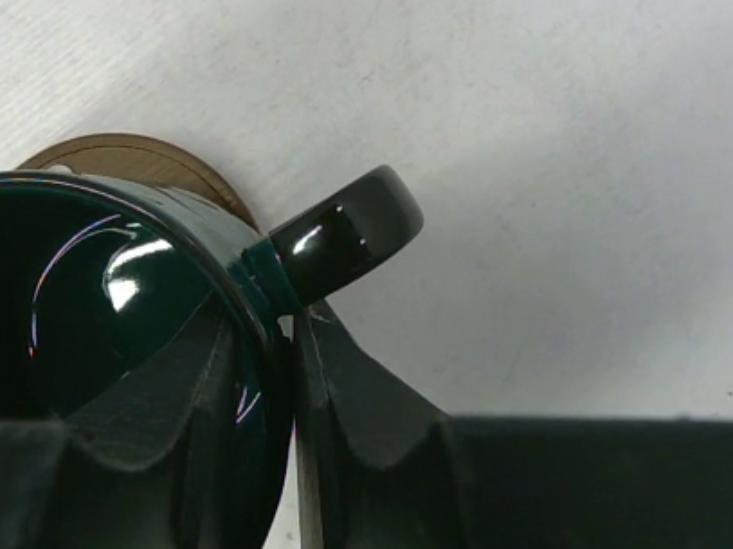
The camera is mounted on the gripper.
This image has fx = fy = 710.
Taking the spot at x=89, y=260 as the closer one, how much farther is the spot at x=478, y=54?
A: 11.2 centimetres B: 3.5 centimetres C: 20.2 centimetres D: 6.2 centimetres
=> D
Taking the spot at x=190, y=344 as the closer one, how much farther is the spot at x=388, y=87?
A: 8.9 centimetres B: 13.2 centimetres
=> B
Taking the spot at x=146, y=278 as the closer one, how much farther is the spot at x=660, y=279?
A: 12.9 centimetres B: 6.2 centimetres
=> B
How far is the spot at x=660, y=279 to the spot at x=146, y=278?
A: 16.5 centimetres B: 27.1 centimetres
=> A
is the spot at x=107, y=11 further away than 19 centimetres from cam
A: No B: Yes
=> B
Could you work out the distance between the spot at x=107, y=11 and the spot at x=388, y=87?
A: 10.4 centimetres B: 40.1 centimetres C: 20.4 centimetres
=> A
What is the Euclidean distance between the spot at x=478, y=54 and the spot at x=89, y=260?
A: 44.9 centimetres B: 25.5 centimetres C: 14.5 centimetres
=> C
